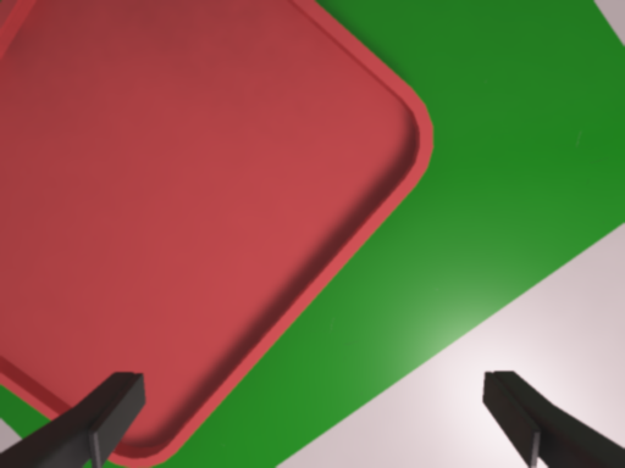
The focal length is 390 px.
In the real scene, the tray at column 182, row 193 and the surface at column 448, row 204 are separated by 152 mm, point to point.
Seen from the camera, the tray at column 182, row 193 lies at a depth of 227 mm.
The distance between the lens and the surface at column 166, row 341 is 245 mm.
A straight line from the surface at column 166, row 341 to the surface at column 197, row 54 would be 170 mm long.
The z-distance from the camera to the surface at column 488, row 294 is 233 mm.
From where the picture was taken, the surface at column 127, row 308 is about 242 mm away.
The z-distance from the camera to the surface at column 418, row 87 is 212 mm.
